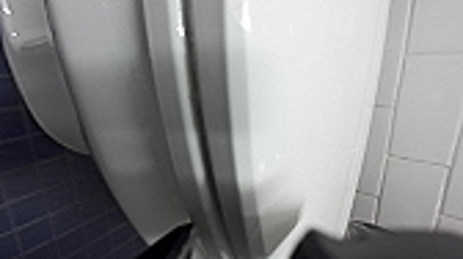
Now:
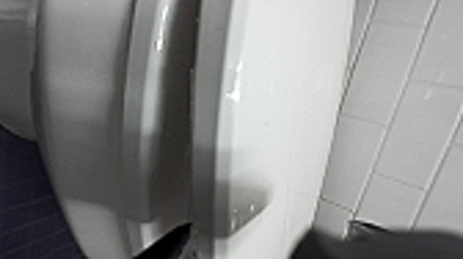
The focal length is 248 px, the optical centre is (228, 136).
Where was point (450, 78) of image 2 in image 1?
out of view
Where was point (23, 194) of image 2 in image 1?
[97, 206]
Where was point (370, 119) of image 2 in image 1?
[450, 51]
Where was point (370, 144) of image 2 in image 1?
[456, 81]
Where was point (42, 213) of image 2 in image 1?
[117, 221]
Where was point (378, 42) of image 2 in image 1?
out of view
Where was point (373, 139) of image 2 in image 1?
[459, 73]
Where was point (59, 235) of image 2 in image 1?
[136, 240]
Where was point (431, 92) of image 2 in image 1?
out of view
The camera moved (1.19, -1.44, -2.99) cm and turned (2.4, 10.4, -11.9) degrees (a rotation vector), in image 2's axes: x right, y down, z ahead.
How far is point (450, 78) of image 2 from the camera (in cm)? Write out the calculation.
Match in image 1: out of view, so can't triangulate
Depth: about 37.0 cm
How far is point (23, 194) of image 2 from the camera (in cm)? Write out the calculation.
Match in image 1: (97, 206)
Lens distortion: small
Without the rotation = (97, 206) rotated by (-2.4, -10.4, 11.9) degrees = (15, 189)
Disparity in x = 15 - 23 = -8 px, too small to triangulate
Depth: about 50.0 cm
